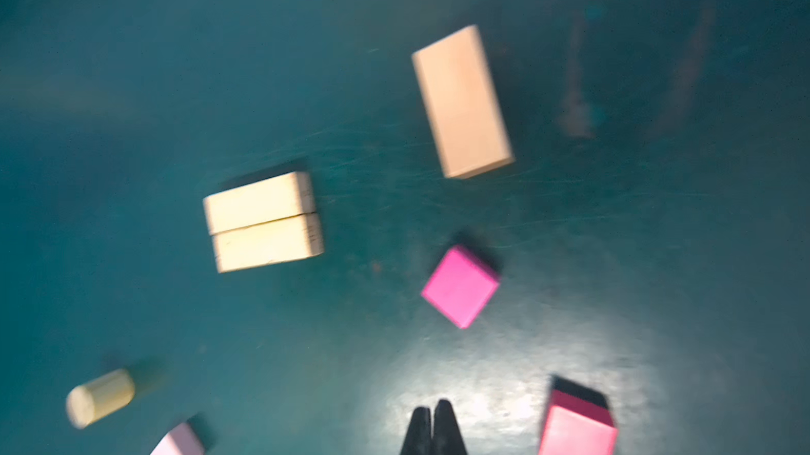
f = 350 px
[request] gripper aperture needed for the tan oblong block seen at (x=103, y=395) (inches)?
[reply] 1.1 in
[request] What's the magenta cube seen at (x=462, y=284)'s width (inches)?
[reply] 1.2 in
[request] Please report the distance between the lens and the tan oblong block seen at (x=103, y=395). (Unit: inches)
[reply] 11.1 in
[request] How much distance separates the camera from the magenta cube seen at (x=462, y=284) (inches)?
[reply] 7.2 in
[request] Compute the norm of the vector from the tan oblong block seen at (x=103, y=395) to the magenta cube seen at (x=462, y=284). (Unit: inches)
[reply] 12.4 in
